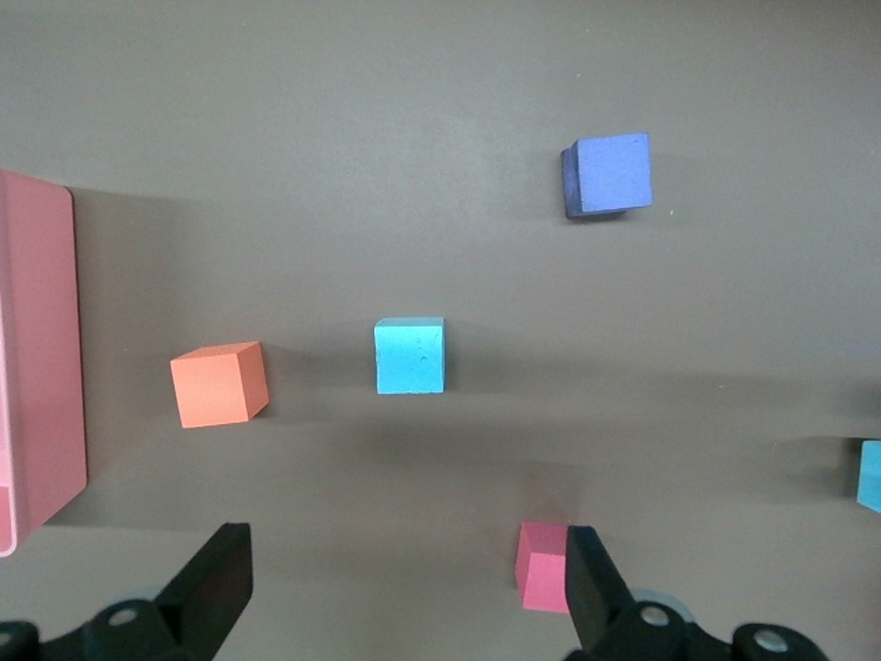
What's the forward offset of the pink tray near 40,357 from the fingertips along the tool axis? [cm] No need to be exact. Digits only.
29
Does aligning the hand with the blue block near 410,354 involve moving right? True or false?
false
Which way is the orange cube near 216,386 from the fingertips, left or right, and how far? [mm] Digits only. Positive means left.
189
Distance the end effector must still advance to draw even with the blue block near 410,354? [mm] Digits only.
297
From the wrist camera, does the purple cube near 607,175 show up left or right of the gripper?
right
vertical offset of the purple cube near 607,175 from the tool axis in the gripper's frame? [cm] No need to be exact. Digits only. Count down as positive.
-17
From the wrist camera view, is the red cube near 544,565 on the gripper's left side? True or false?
false
